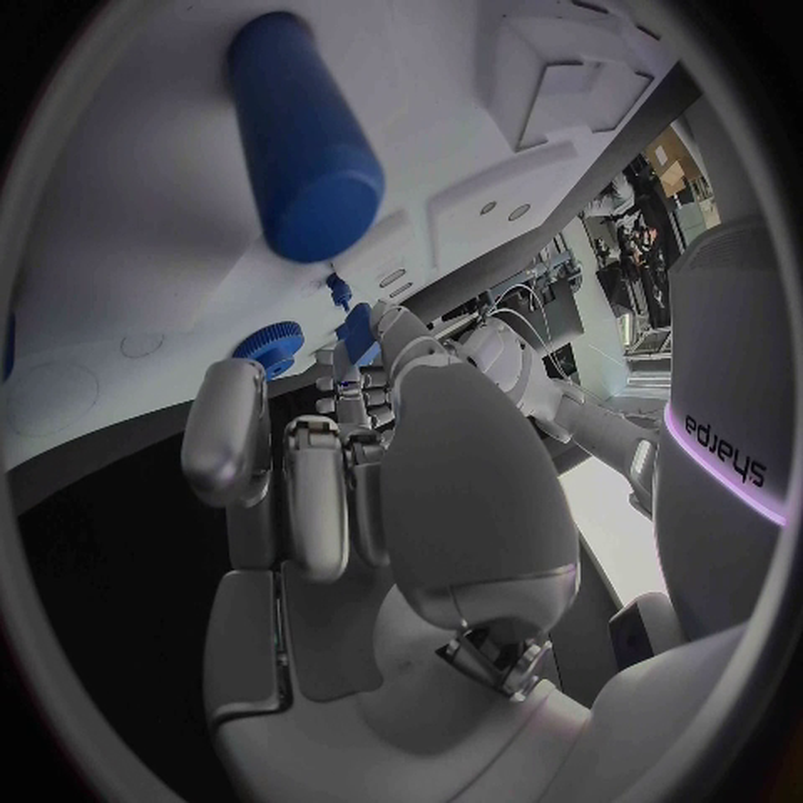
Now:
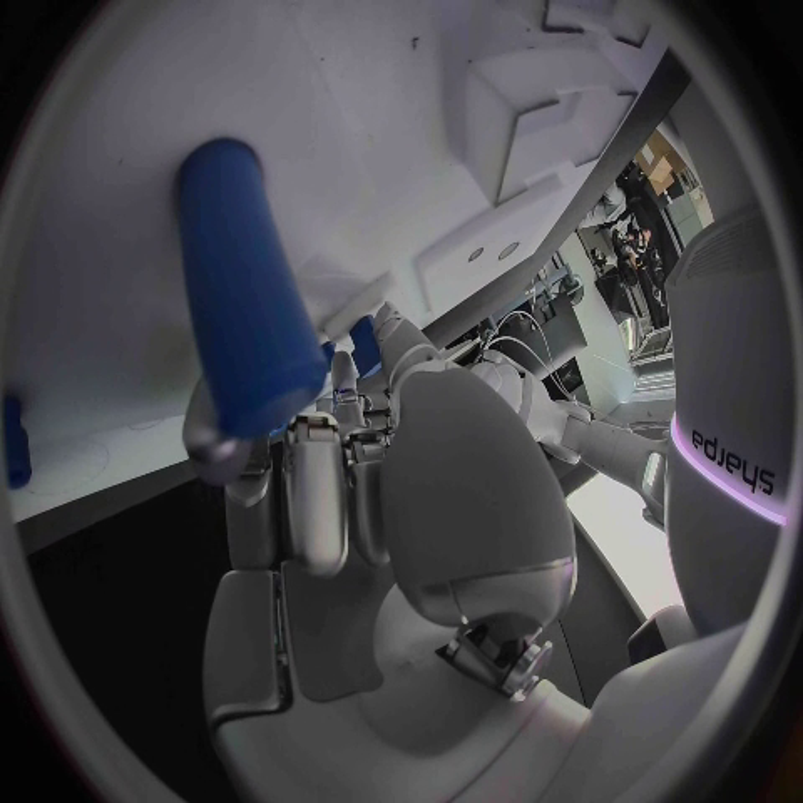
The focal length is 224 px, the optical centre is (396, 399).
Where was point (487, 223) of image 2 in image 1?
[502, 177]
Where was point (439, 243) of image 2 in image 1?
[453, 189]
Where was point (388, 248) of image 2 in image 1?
[406, 182]
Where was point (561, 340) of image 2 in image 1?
[559, 323]
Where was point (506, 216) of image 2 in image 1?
[521, 172]
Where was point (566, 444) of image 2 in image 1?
[558, 421]
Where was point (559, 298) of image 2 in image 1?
[560, 282]
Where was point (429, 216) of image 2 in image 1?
[448, 157]
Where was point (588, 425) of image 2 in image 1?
[581, 406]
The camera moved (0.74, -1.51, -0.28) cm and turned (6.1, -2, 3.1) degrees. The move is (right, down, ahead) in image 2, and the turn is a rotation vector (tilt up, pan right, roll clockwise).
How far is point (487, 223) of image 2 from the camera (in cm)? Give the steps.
Same point in image 1: (502, 177)
Lens distortion: too large to triangulate
Estimated depth: about 11.2 cm
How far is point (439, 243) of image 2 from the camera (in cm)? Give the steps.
Same point in image 1: (453, 189)
Lens distortion: too large to triangulate
Estimated depth: about 11.9 cm
